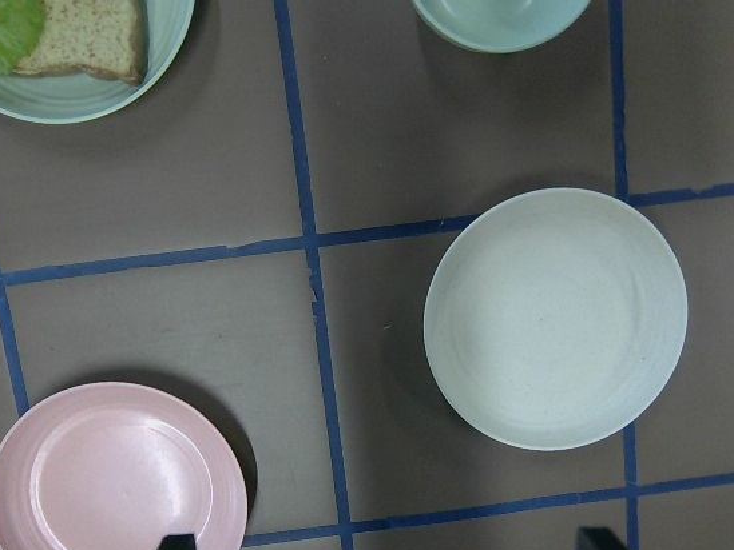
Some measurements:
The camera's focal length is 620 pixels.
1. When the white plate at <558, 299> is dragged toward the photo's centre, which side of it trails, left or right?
Right.
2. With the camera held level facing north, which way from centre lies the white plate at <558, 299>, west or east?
East.
